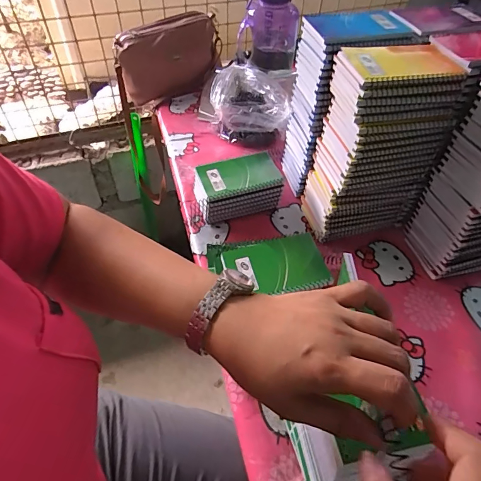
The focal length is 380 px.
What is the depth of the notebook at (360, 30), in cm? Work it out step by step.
Opposite edges: (304, 29), (404, 22)
True size ~ 14.0 cm
Size in pixels = sqrt((404 - 304)**2 + (29 - 22)**2) = 100 px
Depth = focal length * true size / size in pixels = 380 * 14.0 / 100 = 53.2 cm
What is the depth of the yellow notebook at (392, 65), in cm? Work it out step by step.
Opposite edges: (335, 63), (451, 59)
True size ~ 14.3 cm
Size in pixels = sqrt((451 - 335)**2 + (63 - 59)**2) = 116 px
Depth = focal length * true size / size in pixels = 380 * 14.3 / 116 = 46.8 cm
